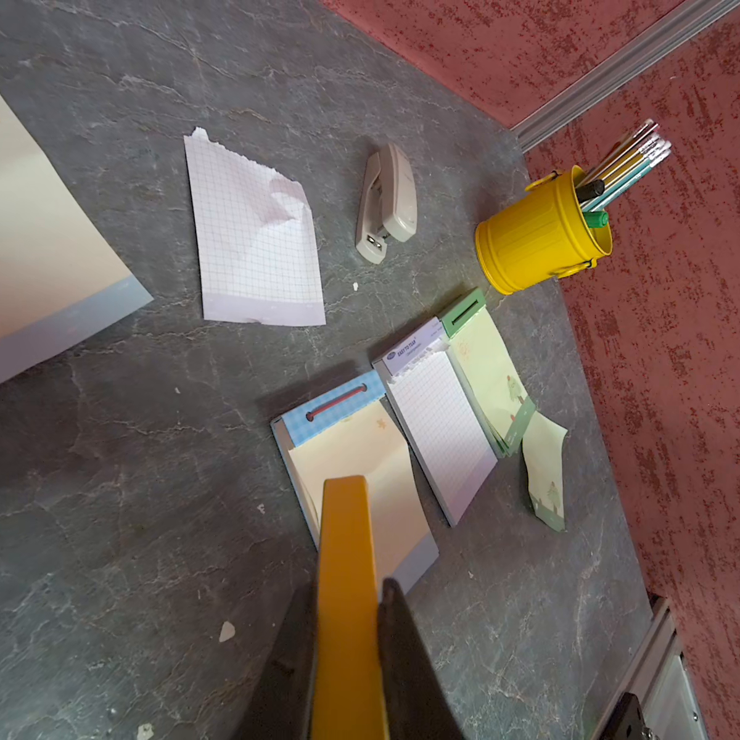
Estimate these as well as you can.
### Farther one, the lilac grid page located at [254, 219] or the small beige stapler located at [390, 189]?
The small beige stapler.

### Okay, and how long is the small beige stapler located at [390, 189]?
Approximately 9.7 cm.

